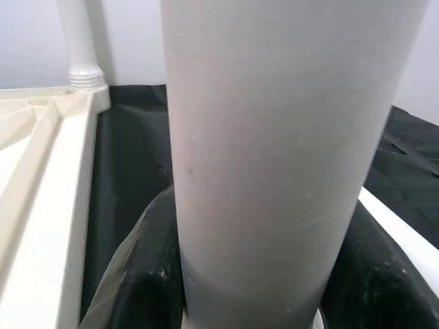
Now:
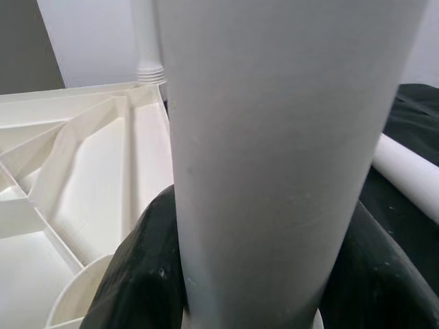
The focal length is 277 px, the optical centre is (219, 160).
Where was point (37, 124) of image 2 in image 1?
out of view
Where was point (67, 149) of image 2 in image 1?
out of view
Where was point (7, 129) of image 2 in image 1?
out of view
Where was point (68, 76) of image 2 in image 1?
out of view
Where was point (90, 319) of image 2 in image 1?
on the gripper
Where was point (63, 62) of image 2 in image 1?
out of view
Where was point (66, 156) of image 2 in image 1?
out of view
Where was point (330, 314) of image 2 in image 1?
on the gripper
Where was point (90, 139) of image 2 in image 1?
out of view
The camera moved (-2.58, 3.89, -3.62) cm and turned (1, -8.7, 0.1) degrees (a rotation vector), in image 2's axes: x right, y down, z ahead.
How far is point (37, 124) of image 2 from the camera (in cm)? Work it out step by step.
Match in image 1: out of view, so can't triangulate
Depth by eye ≈ 37.8 cm
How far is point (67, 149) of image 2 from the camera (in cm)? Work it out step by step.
Match in image 1: out of view, so can't triangulate
Depth by eye ≈ 31.1 cm
